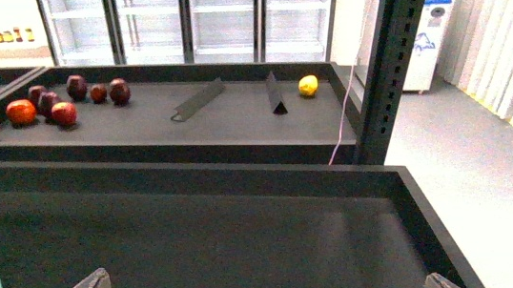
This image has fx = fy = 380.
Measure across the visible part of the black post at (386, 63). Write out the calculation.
Actual span ≈ 7.4 cm
Opposite edges: (369, 59), (407, 68)
Apparent span = √((407 − 369)² + (68 − 59)²) = 39 px
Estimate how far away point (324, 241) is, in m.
0.736
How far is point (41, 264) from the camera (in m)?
0.683
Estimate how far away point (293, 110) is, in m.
1.234
